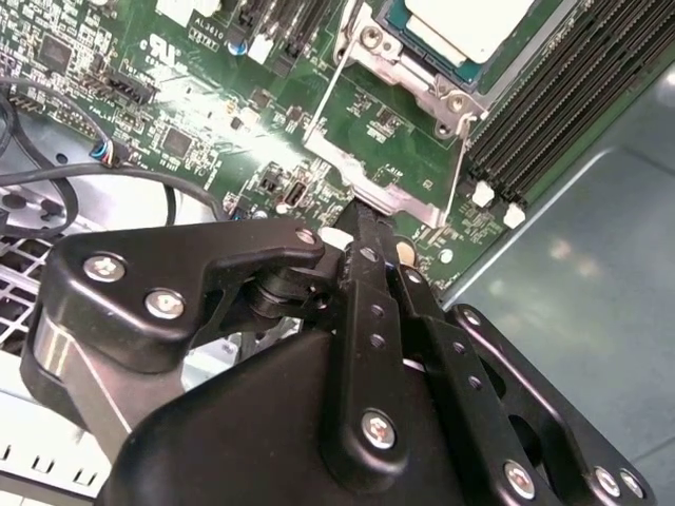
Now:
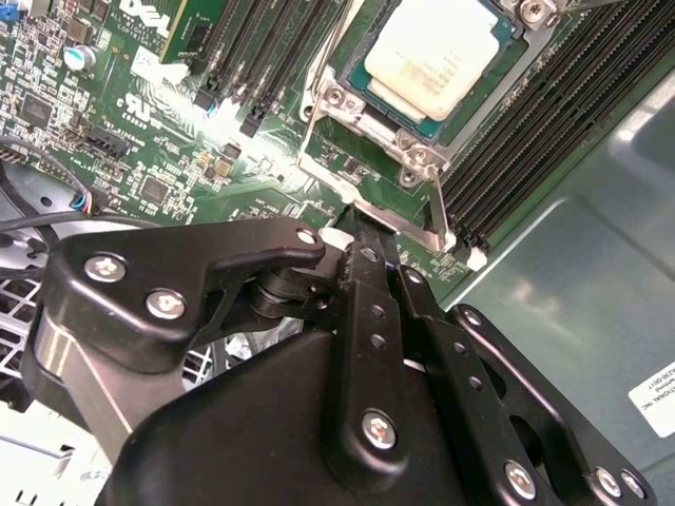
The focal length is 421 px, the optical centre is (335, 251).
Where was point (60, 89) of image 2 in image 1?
[81, 29]
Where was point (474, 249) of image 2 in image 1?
[511, 204]
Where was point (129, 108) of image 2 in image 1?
[153, 50]
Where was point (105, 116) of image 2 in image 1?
[128, 60]
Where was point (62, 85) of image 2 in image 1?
[83, 25]
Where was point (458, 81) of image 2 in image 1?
[502, 19]
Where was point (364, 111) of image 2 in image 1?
[401, 53]
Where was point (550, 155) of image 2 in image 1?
[593, 104]
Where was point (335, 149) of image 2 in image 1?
[369, 97]
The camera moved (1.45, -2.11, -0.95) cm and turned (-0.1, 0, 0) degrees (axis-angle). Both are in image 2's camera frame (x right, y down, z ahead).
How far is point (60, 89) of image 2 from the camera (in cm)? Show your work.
Same point in image 1: (81, 29)
Lens distortion: small
Without the rotation = (81, 29) rotated by (0.1, 0, 0) degrees = (81, 28)
Disparity in y = 28 − 89 = -61 px
Pixels from centre = 28 − 251 = -223 px
Depth = (focal length × move down − pixels from centre × move ahead) ÷ disparity = (421 × (-2.11) − (-223) × (-0.95)) ÷ (-61) = (-888.31 − 211.85) ÷ (-61) = -1100.16 ÷ (-61) = 18.0 cm
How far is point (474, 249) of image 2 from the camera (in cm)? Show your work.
Same point in image 1: (511, 204)
Lens distortion: small
Without the rotation = (511, 204) rotated by (0.1, 0, 0) degrees = (511, 203)
Disparity in y = 203 − 249 = -46 px
Pixels from centre = 203 − 251 = -48 px
Depth = (focal length × move down − pixels from centre × move ahead) ÷ disparity = (421 × (-2.11) − (-48) × (-0.95)) ÷ (-46) = (-888.31 − 45.6) ÷ (-46) = -933.91 ÷ (-46) = 20.3 cm
